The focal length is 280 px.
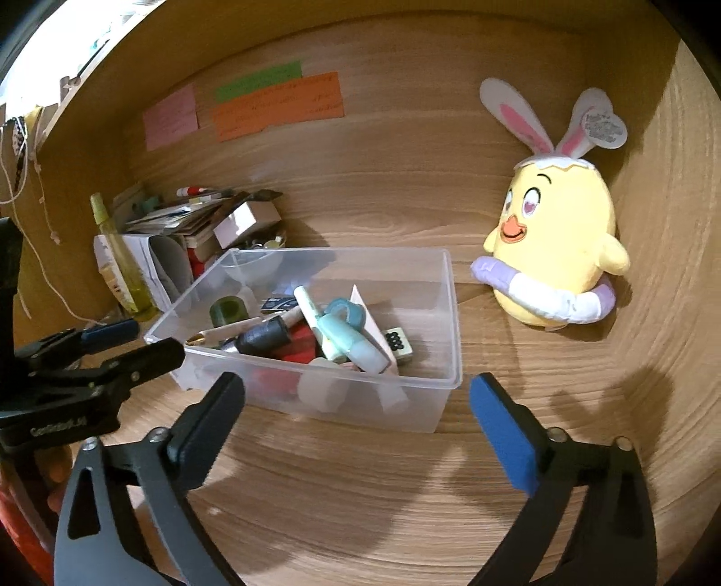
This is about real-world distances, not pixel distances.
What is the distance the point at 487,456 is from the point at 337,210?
346mm

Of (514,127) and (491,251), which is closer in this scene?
(514,127)

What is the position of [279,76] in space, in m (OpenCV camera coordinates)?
(-0.102, -0.297, 0.273)

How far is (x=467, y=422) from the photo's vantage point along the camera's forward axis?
0.635 feet

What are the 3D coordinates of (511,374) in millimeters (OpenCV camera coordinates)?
(144, 69, 221)

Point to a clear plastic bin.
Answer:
(451,316)

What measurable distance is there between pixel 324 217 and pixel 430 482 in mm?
351

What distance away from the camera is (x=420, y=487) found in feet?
0.518

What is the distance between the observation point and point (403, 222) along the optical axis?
1.206 ft

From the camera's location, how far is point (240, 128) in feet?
1.073

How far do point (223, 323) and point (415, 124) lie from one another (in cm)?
31.4

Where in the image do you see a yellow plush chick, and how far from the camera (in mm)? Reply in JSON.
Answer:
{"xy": [559, 244], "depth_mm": 185}

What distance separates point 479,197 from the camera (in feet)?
1.047

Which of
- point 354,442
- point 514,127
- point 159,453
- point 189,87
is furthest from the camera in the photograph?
point 189,87

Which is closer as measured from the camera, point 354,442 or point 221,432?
point 221,432

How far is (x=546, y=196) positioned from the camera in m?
0.189

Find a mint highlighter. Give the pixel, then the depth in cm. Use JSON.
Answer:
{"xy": [356, 350], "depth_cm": 22.5}

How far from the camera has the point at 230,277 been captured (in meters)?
0.318

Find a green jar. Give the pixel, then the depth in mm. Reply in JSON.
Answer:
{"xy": [229, 311], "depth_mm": 261}

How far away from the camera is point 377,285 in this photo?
0.995ft

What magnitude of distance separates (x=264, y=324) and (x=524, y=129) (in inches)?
13.19
